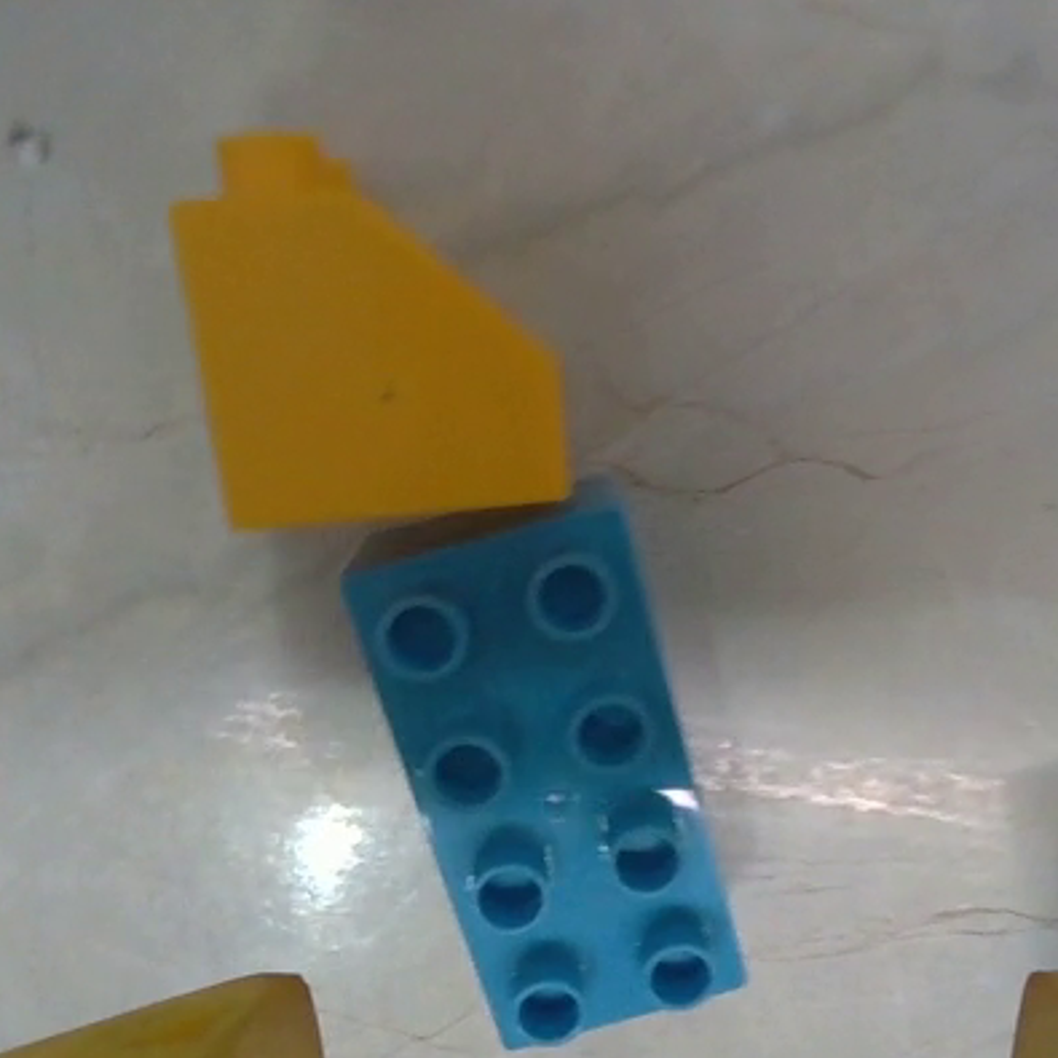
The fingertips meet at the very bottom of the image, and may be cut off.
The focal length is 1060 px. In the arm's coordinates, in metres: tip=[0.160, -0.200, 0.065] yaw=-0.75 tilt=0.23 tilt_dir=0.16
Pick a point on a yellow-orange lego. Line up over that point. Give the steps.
Yellow-orange lego: at (379, 389)
Going straight down, the gripper lands at: (627, 876)
Gap right in the image ≈ -0.023 m
Gap up in the image ≈ 0.055 m
Image right, in the arm's axes = (cos(yaw), sin(yaw)) = (cos(-0.75), sin(-0.75)) = (0.732, -0.682)
Image up, in the arm's axes = (-sin(yaw), cos(yaw)) = (0.682, 0.732)
Move = gap right × image right + gap up × image up = -0.023 × (0.732, -0.682) + 0.055 × (0.682, 0.732) = (0.021, 0.056) m
Target = tip + move = (0.160, -0.200) + (0.021, 0.056) = (0.181, -0.144) m
Distance to move = √(0.021² + 0.056²) = 0.060 m
Already lined up (within 0.02 m)? 0.060 ≥ 0.02, so no
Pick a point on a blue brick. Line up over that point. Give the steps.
Blue brick: at (507, 641)
Going straight down, the gripper lands at: (627, 876)
Gap right in the image ≈ -0.012 m
Gap up in the image ≈ 0.028 m
Image right, in the arm's axes = (cos(yaw), sin(yaw)) = (cos(-0.75), sin(-0.75)) = (0.732, -0.682)
Image up, in the arm's axes = (-sin(yaw), cos(yaw)) = (0.682, 0.732)
Move = gap right × image right + gap up × image up = -0.012 × (0.732, -0.682) + 0.028 × (0.682, 0.732) = (0.010, 0.029) m
Target = tip + move = (0.160, -0.200) + (0.010, 0.029) = (0.170, -0.171) m
Distance to move = √(0.010² + 0.029²) = 0.031 m
Already lined up (within 0.02 m)? 0.031 ≥ 0.02, so no
